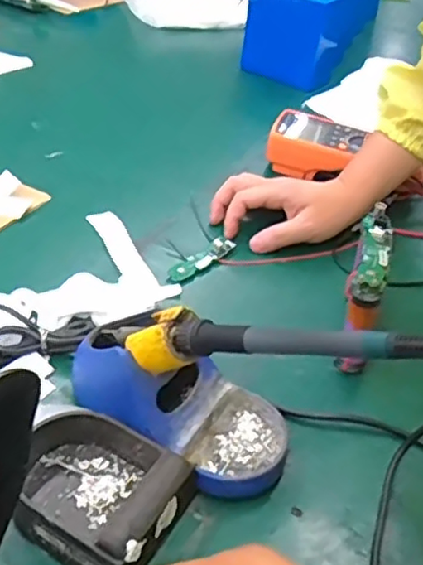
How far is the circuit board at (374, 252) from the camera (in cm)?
49.0
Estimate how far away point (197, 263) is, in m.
0.59
